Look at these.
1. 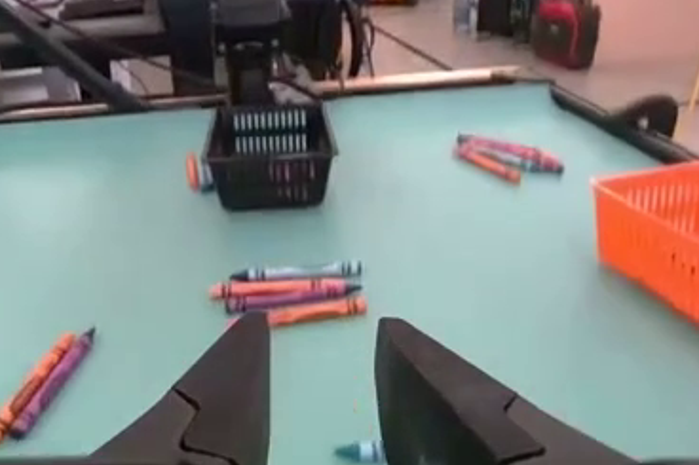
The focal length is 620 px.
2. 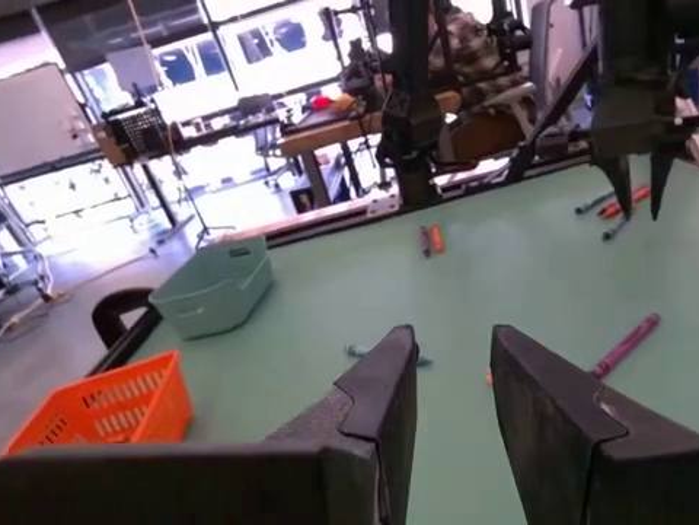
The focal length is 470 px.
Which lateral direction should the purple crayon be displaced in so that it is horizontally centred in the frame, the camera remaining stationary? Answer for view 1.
right
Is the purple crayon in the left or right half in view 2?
right
